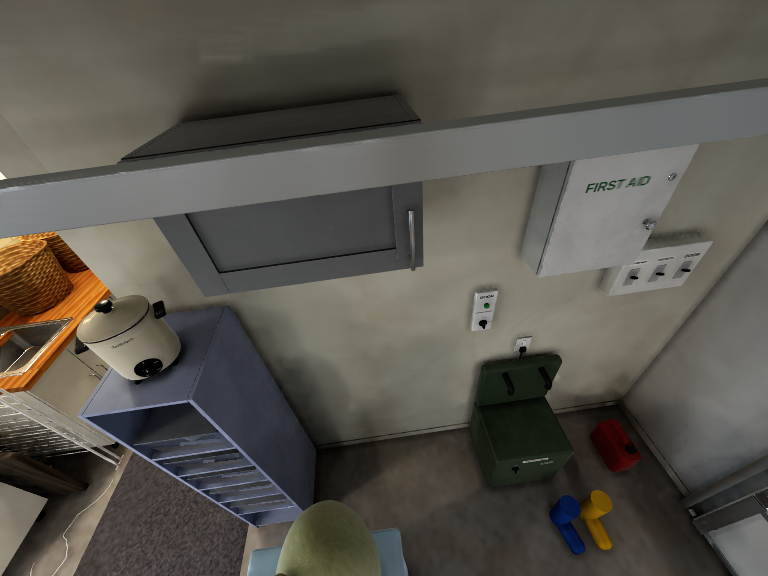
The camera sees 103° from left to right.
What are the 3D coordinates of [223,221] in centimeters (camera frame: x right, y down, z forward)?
(-36.6, -15.2, 70.1)

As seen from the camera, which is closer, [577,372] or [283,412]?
[283,412]

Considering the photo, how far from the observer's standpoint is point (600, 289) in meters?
1.422

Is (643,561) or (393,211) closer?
(393,211)

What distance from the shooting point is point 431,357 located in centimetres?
162.9

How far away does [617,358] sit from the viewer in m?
1.836

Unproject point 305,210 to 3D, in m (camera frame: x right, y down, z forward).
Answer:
(-0.180, -0.178, 0.704)

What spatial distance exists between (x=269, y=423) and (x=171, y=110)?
1.286 m

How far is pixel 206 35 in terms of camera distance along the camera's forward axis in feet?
2.332

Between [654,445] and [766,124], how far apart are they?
2403mm

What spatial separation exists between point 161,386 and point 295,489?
1079mm

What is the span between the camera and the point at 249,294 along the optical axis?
1.221 metres

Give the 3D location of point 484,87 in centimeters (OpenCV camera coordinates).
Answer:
(27.5, -54.8, 83.9)

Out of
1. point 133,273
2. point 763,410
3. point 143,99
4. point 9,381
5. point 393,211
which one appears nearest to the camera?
point 393,211

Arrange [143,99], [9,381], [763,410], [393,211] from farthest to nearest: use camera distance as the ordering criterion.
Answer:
[9,381], [763,410], [143,99], [393,211]

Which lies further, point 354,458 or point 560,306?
point 354,458

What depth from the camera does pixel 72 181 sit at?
0.986 ft

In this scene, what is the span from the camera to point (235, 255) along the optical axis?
0.762 m

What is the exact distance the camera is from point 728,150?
1.037 metres

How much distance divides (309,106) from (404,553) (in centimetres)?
219.9

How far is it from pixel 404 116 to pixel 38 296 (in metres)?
2.865

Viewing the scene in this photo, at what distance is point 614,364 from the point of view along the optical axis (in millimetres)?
1878

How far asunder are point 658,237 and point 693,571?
1.747 metres
